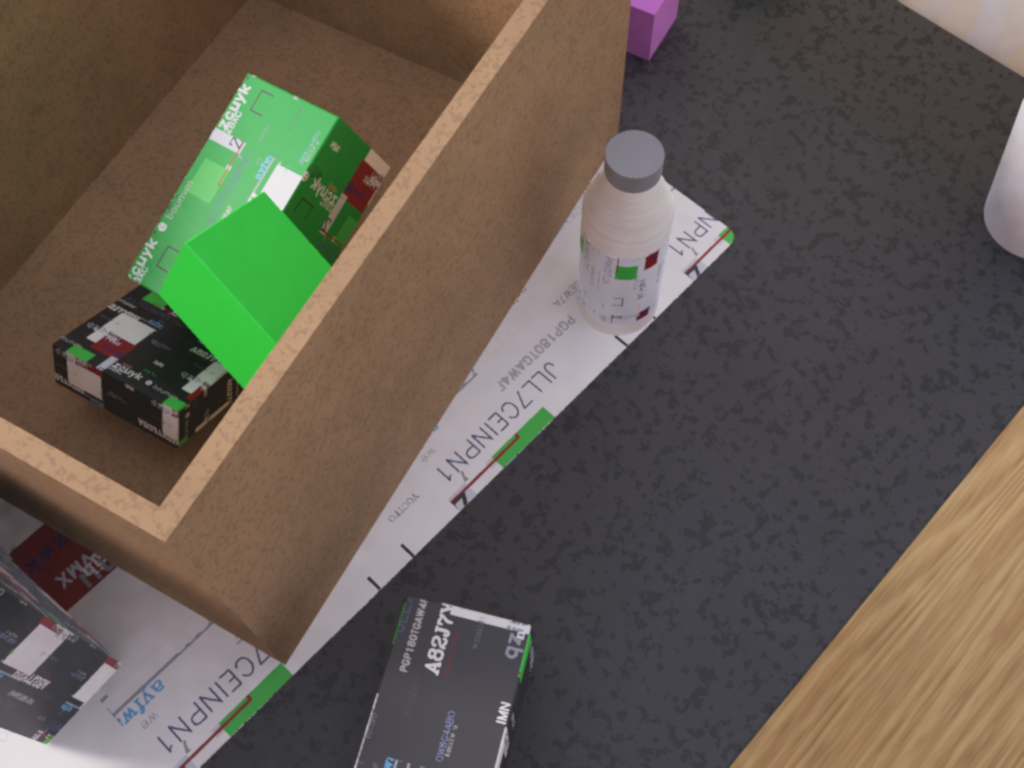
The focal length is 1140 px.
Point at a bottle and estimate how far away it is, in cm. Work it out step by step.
Pixel: (625, 236)
Opposite edges: (581, 229), (670, 235)
Size in pixels = sqrt((670 - 581)^2 + (235 - 229)^2) = 89 px
Real size ≈ 4.8 cm
Distance = focal length * real size / size in pixels = 1140 * 4.8 / 89 = 61.5 cm
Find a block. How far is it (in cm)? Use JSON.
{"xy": [244, 284], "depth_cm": 53.4}
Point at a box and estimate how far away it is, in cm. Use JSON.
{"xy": [145, 368], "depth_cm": 64.0}
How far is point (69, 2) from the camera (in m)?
0.667
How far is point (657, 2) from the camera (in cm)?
76.2
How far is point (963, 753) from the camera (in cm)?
145.0
